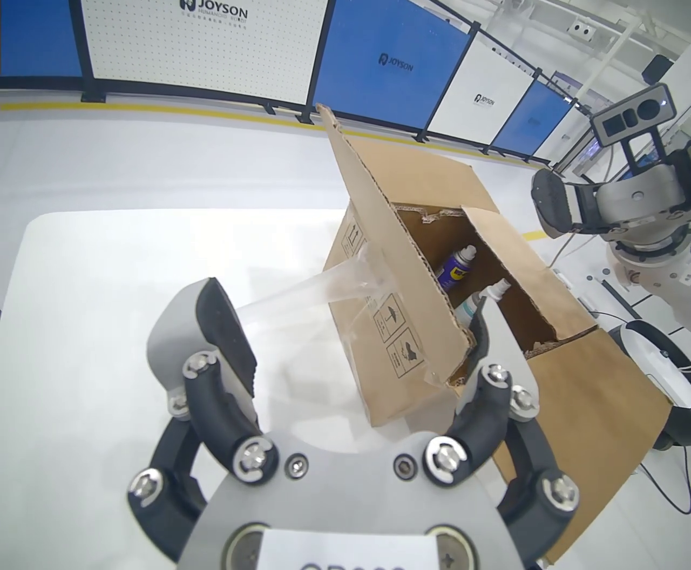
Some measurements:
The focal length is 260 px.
**Question:** the depth at the white nozzle-topped bottle at (495,289)? Round it.
**Answer:** around 0.4 meters

**Question:** Figure out whether the spot at (176,240) or the spot at (342,5) is nearer the camera.
**Answer:** the spot at (176,240)

**Question:** So how far away from us is the white cap at (468,252) in this picture? Round it.
**Answer:** around 0.4 meters

**Question:** Does the gap between the lens and the spot at (108,473) exceed 0.13 meters? Reply YES or NO.
**Answer:** YES

